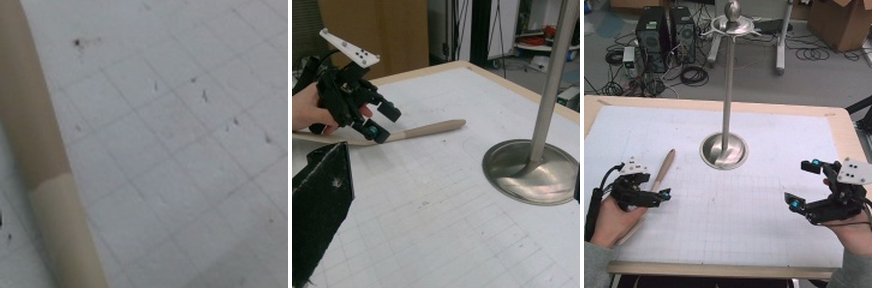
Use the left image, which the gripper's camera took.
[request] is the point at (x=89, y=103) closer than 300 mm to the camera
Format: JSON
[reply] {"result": true}
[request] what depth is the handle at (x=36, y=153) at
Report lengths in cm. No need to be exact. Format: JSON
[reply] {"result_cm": 13}
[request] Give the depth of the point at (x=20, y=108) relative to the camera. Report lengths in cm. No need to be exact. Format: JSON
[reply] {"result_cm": 14}
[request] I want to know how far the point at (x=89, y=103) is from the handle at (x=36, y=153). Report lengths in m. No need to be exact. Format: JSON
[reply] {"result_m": 0.03}
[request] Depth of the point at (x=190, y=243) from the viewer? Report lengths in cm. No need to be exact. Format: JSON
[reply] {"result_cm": 13}
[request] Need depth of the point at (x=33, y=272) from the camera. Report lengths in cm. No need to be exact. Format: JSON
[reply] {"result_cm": 12}
